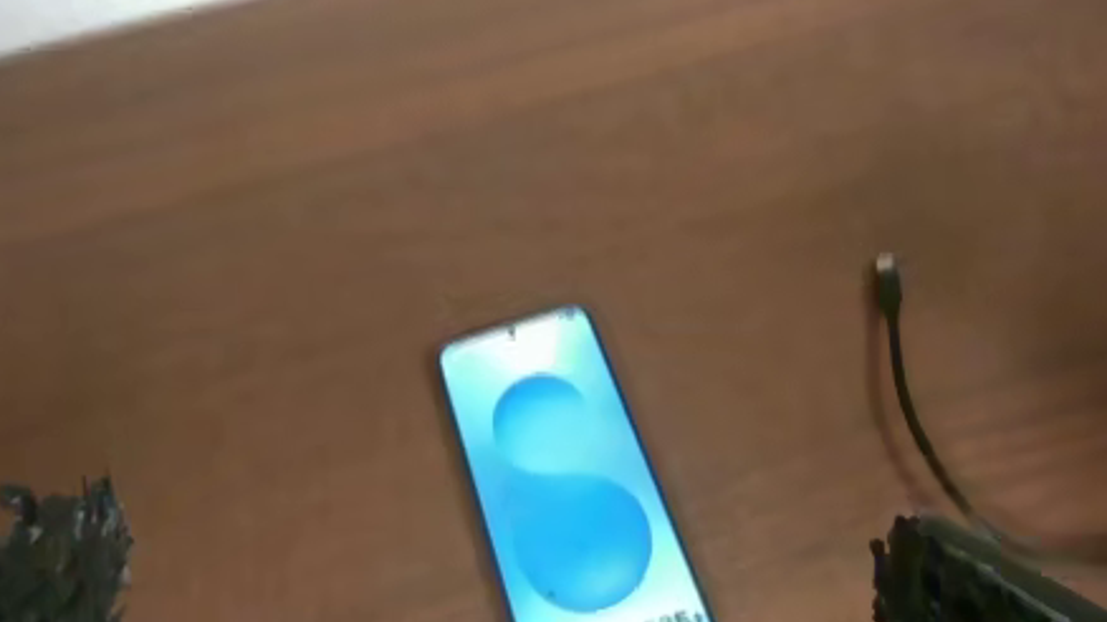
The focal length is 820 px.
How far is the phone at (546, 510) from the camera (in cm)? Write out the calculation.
True span ≈ 7.2 cm
Edge pixels: (488, 530), (651, 476)
Apparent span = √((651 - 488)² + (530 - 476)²) = 172 px
Distance = focal length × true span / apparent span = 820 × 7.2 / 172 = 34.3 cm
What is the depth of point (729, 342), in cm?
38.6
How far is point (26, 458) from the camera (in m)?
0.373
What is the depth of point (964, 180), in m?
0.427
